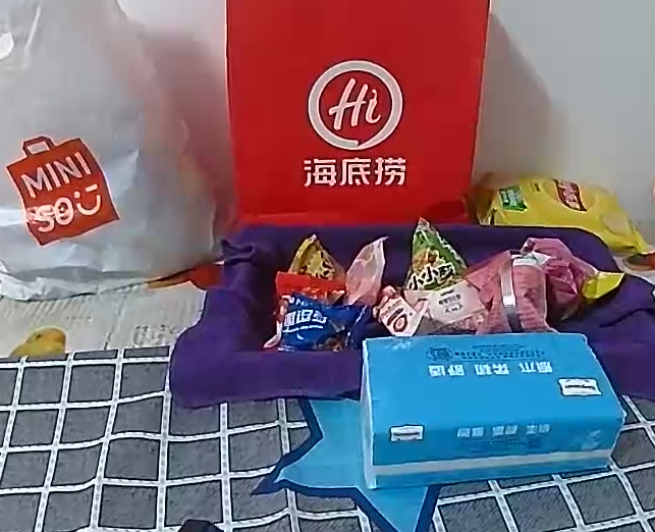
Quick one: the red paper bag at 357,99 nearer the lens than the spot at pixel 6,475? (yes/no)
no

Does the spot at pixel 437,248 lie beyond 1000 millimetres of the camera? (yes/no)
no

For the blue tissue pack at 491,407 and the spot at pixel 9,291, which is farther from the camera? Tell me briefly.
I'd go with the spot at pixel 9,291.

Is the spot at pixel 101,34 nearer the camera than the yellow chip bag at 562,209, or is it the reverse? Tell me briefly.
That's the spot at pixel 101,34.

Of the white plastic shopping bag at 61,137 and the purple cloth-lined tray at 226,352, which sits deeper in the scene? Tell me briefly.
My answer is the white plastic shopping bag.

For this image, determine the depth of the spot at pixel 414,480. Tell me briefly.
About 362 millimetres from the camera.

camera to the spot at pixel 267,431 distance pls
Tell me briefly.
The spot at pixel 267,431 sits about 410 millimetres away.

